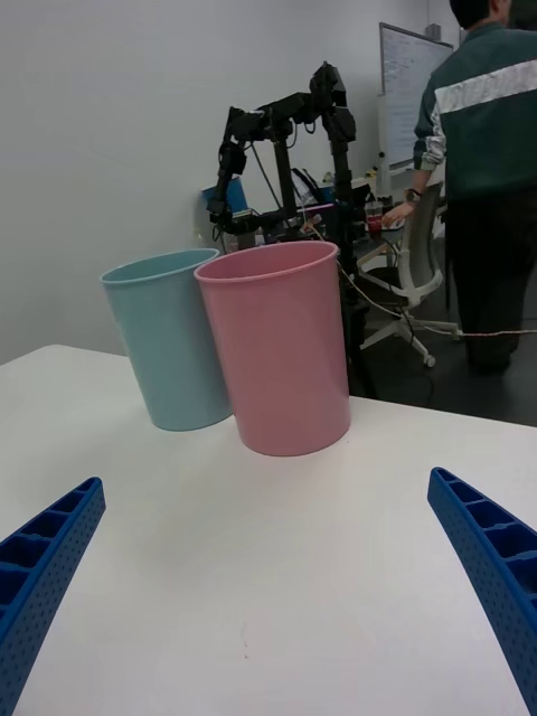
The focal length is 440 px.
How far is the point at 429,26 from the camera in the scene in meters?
4.198

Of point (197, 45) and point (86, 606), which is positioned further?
point (197, 45)

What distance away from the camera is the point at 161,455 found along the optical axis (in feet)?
1.869

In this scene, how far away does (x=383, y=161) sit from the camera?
10.113ft

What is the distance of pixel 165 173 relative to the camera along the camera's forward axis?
6.456 feet

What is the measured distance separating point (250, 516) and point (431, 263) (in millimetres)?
2319

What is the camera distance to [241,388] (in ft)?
1.645

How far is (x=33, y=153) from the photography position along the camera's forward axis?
4.955 ft

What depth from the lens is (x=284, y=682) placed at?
0.964 ft

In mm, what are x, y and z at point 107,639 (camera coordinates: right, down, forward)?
(-124, 222, 346)

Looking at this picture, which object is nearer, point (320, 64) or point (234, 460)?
point (234, 460)

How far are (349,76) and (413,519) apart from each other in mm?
3575

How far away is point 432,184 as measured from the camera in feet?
6.815

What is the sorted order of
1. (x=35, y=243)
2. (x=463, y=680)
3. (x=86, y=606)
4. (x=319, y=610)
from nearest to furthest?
1. (x=463, y=680)
2. (x=319, y=610)
3. (x=86, y=606)
4. (x=35, y=243)

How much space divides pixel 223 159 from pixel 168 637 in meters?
1.079

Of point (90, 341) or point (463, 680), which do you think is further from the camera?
point (90, 341)

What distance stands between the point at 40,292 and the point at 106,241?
0.350 metres

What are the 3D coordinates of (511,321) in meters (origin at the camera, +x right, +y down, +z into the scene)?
(1.135, -0.183, 1.997)

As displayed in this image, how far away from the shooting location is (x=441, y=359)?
2.395 meters

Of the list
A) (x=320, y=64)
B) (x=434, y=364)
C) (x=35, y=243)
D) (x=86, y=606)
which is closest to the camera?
(x=86, y=606)

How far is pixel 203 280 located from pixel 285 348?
112 millimetres

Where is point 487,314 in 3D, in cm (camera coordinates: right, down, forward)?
(101.9, -21.3, 199.5)

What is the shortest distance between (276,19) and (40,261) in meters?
2.003
